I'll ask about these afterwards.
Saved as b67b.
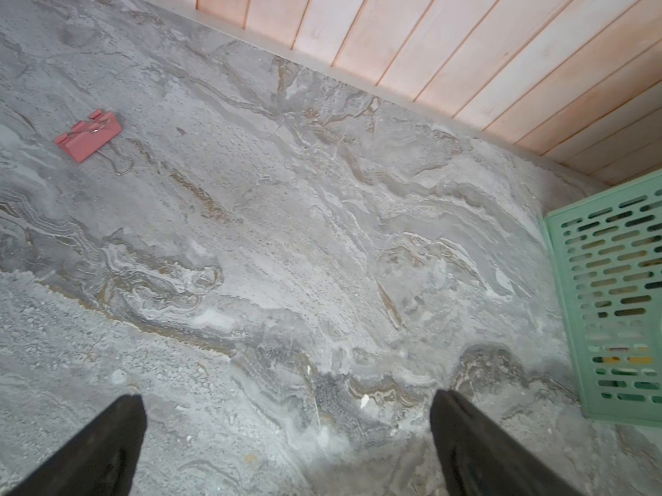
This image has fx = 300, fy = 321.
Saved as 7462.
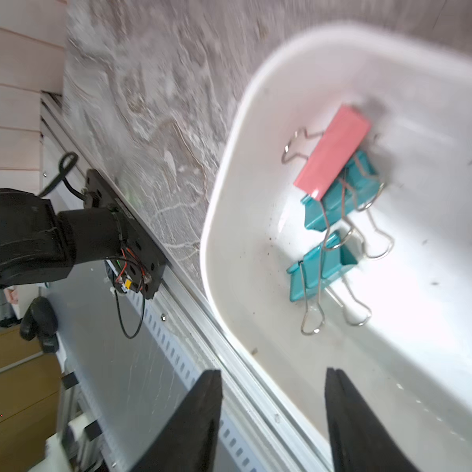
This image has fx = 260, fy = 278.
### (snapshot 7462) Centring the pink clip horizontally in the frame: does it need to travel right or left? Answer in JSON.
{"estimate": "left"}

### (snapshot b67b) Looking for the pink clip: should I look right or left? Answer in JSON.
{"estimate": "left"}

